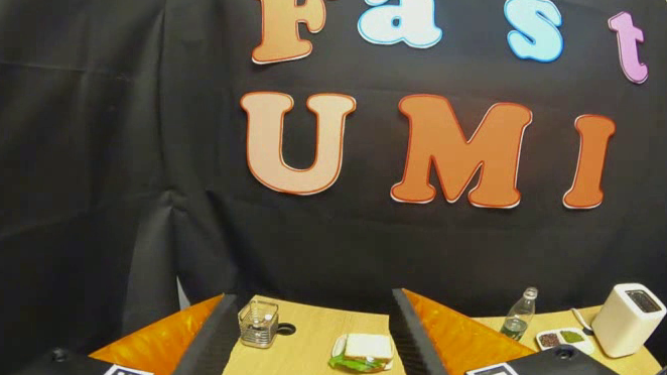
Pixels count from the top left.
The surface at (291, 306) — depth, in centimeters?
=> Approximately 91 centimeters.
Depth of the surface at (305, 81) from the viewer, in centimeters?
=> About 88 centimeters from the camera.
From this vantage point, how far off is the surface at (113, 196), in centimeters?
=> Around 77 centimeters.
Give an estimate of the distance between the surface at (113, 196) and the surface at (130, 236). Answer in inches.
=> About 6 inches, straight-line.
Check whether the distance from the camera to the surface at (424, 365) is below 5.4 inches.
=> Yep.
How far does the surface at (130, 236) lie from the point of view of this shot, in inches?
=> Maybe 33 inches.
